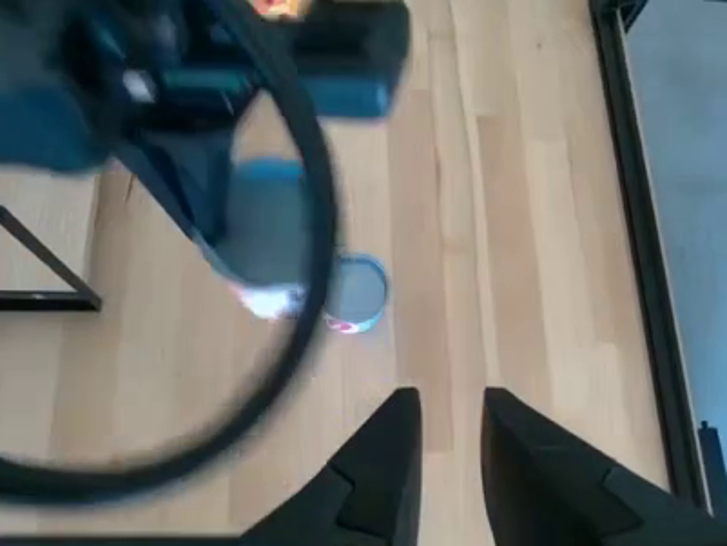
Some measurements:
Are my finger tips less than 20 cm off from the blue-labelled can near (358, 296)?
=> No
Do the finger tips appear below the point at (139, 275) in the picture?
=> Yes
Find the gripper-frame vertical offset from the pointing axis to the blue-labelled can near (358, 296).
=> Down 10.2 cm
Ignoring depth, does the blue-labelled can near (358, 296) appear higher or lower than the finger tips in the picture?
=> Higher
